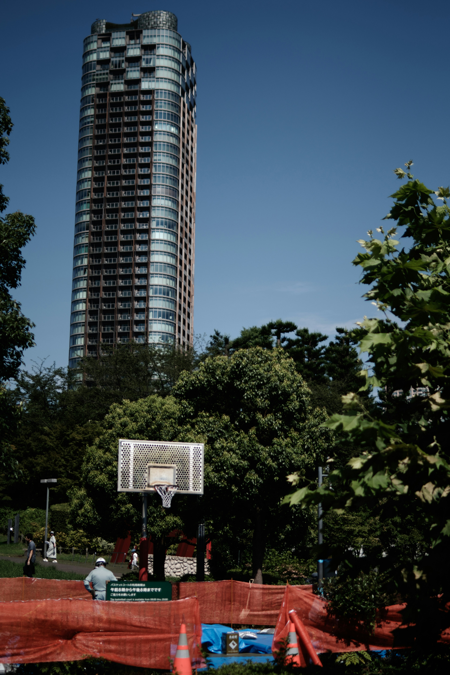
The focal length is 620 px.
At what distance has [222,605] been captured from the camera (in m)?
15.1

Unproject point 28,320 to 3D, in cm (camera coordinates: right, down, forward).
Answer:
(-514, -43, 1636)

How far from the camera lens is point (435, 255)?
6148mm

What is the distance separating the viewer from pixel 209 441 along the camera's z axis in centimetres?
2534

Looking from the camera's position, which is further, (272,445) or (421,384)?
(272,445)

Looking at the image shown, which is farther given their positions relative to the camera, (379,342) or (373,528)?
(373,528)

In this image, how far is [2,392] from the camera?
1597cm

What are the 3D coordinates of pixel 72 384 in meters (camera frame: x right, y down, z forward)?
(-16.71, 5.15, 68.25)

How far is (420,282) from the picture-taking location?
6000 millimetres

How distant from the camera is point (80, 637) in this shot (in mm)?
9766

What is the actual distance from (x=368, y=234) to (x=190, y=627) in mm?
7408

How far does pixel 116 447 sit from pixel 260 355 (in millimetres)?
7824

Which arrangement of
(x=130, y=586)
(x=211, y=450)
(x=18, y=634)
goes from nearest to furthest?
(x=18, y=634) → (x=130, y=586) → (x=211, y=450)

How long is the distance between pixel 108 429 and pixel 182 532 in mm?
6545

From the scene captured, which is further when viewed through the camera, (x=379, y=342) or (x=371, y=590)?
(x=371, y=590)

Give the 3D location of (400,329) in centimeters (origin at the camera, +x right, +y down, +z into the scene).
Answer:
(157, -7, 560)

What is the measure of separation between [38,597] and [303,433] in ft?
44.0

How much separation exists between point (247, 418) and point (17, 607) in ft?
53.0

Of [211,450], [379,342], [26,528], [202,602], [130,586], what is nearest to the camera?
[379,342]

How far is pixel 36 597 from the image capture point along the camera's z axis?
14492mm

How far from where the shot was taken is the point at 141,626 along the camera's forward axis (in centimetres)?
1008

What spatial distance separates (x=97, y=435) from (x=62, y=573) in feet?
84.3

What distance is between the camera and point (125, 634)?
9.98m
